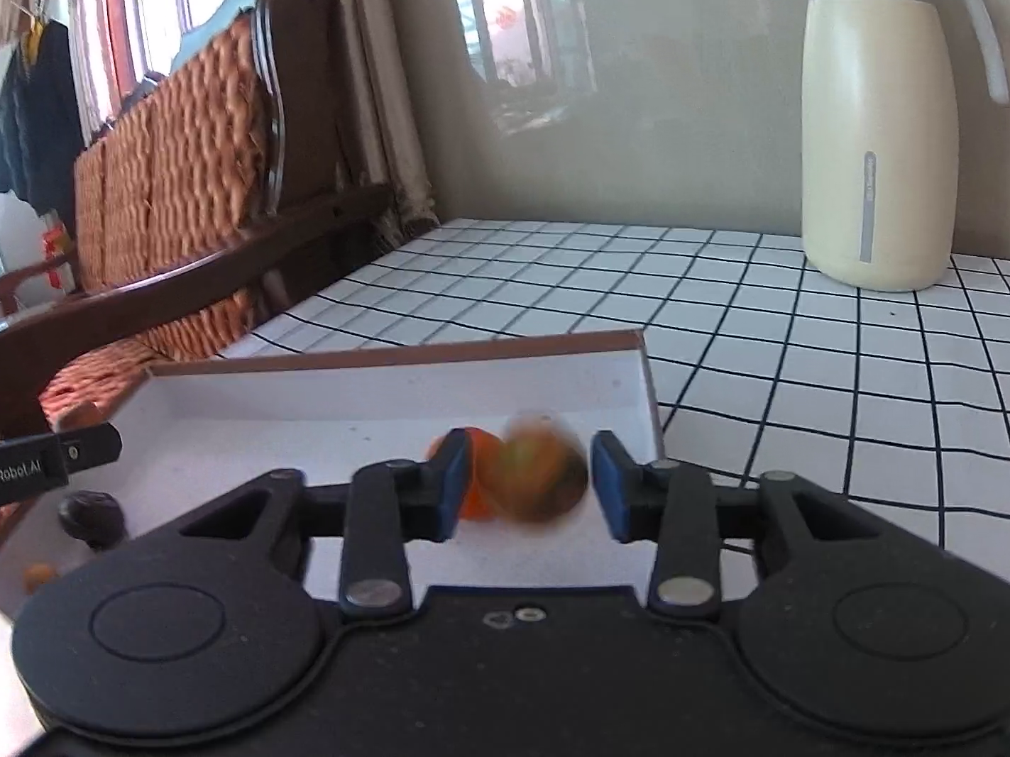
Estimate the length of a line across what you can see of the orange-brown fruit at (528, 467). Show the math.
Physical size ≈ 2.4 cm
Edges: (504, 442), (569, 511)
Size in the image = sqrt((569 - 504)^2 + (511 - 442)^2) = 95 px
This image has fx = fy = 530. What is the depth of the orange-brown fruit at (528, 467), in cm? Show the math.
Depth = focal length * physical size / size in the image = 530 * 2.4 / 95 = 13.4 cm
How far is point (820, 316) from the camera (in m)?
0.320
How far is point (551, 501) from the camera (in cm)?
12.5
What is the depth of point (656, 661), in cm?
4.6
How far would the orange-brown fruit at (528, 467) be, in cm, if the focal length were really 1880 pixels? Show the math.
Depth = focal length * physical size / size in the image = 1880 * 2.4 / 95 = 47.5 cm
